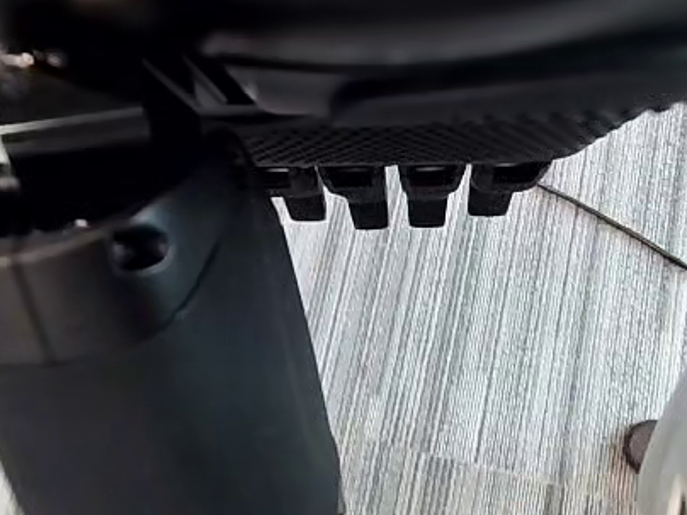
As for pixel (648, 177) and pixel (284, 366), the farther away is pixel (648, 177).
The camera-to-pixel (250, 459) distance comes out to 62 mm.
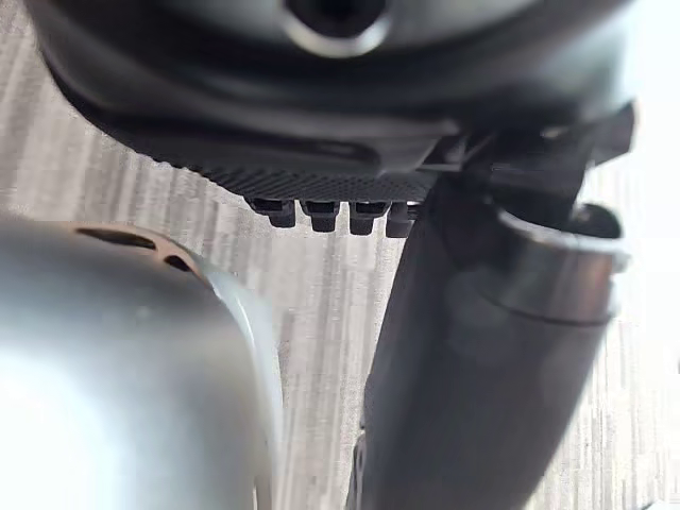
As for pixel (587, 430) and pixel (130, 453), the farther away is pixel (587, 430).
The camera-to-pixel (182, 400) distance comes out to 91 mm.
